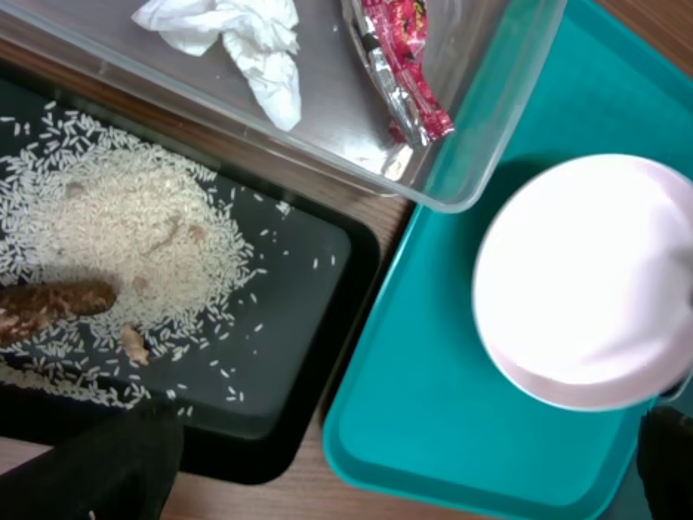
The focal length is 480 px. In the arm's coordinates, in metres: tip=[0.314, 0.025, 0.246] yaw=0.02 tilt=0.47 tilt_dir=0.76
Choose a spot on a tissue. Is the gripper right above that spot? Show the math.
Tissue: at (194, 14)
Spot straight below the gripper: (281, 253)
Error right in the image ≈ -0.045 m
Error up in the image ≈ 0.136 m
Image right, in the arm's axes = (cos(yaw), sin(yaw)) = (cos(0.02), sin(0.02)) = (1.000, 0.020)
Image up, in the arm's axes = (-sin(yaw), cos(yaw)) = (-0.020, 1.000)
Move = error right × image right + error up × image up = -0.045 × (1.000, 0.020) + 0.136 × (-0.020, 1.000) = (-0.048, 0.135) m
Goal = tip + move = (0.314, 0.025) + (-0.048, 0.135) = (0.266, 0.160) m
Distance to move = √((-0.048)² + 0.135²) = 0.143 m
Lined up (within 0.02 m)? 0.143 ≥ 0.02, so no
